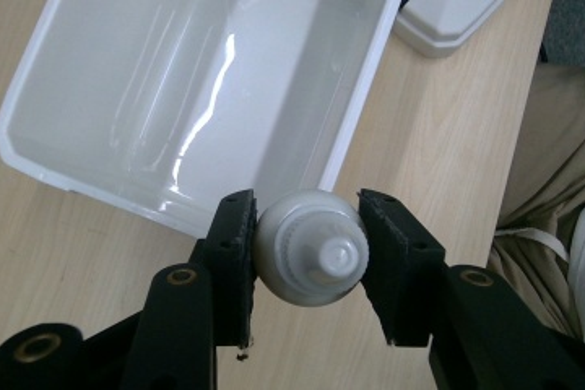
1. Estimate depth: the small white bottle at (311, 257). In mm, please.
80mm.
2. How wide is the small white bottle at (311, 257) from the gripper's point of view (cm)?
2.8cm.
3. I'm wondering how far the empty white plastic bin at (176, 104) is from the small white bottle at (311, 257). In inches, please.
10.7in.
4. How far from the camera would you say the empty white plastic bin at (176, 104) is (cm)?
31.5cm.
